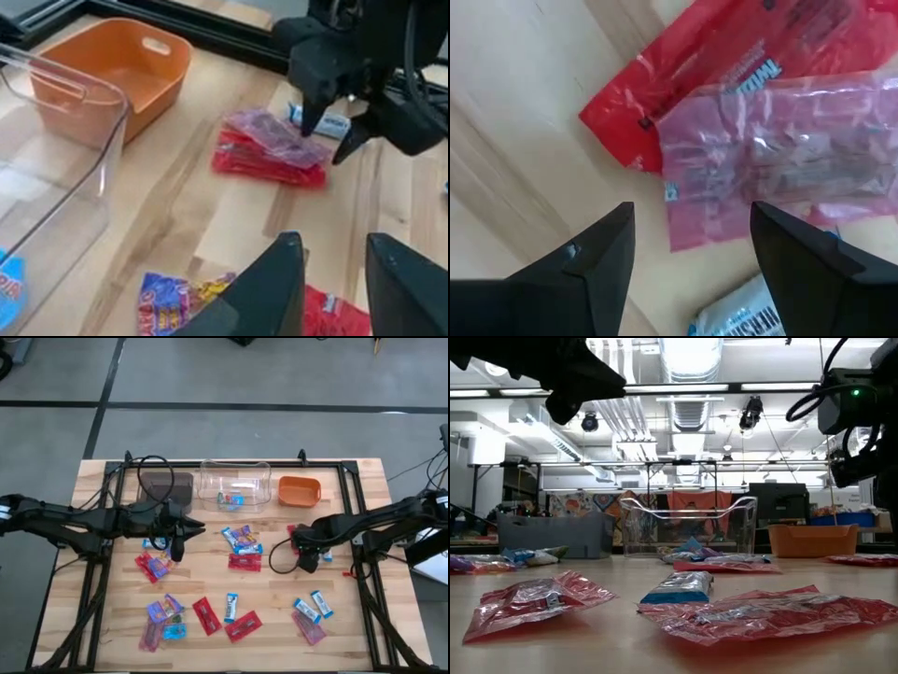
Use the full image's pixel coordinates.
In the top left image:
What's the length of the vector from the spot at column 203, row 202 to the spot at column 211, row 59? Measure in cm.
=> 25.9 centimetres
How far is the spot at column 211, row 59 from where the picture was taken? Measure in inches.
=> 25.2 inches
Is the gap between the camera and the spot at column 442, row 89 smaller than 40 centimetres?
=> Nope
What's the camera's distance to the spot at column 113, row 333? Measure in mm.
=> 339 millimetres
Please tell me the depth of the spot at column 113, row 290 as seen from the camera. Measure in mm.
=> 364 millimetres
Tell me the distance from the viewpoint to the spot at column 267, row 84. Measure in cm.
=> 61.8 centimetres
